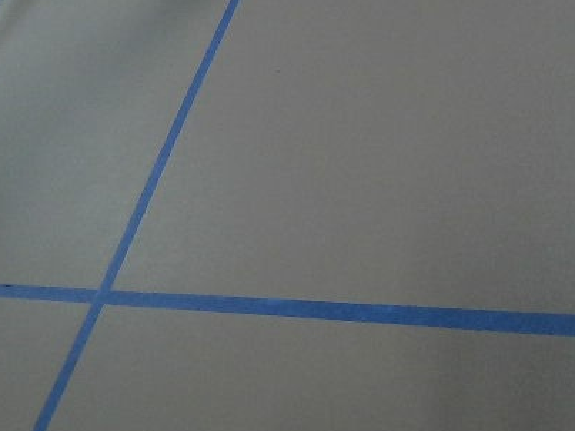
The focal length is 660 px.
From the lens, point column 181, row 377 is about 14 in away.
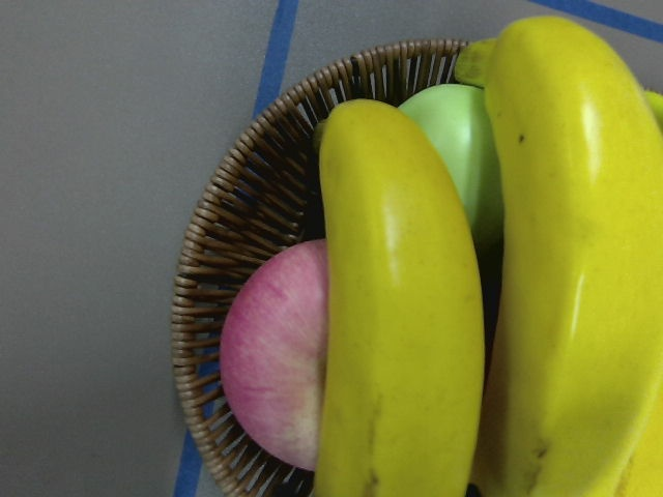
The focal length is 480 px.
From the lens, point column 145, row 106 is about 9 in away.
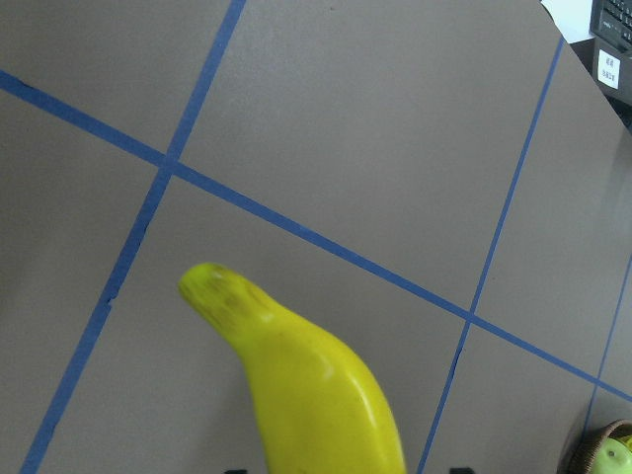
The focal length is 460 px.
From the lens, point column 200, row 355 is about 14 in away.
